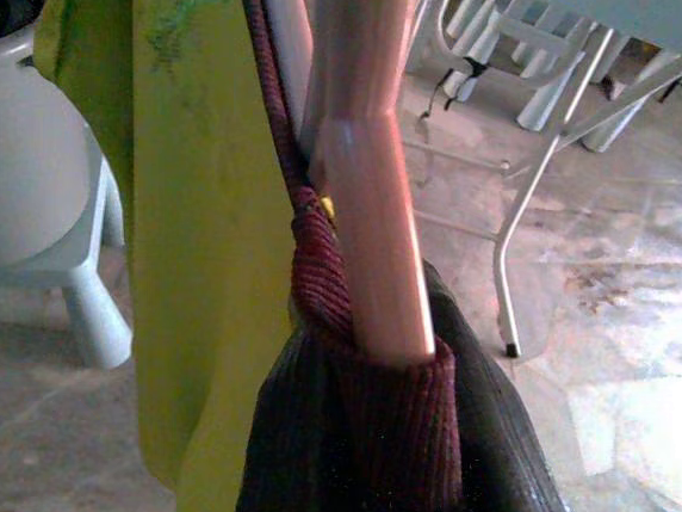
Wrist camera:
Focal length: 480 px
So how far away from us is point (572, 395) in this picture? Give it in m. Approx. 1.017 meters.
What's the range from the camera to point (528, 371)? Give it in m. Approx. 1.020 meters.
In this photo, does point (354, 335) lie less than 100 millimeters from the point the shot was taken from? Yes.
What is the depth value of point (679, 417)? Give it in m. Approx. 1.059 meters.
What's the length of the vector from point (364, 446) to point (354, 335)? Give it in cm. Approx. 1.3 centimeters.
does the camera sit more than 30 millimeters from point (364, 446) Yes.
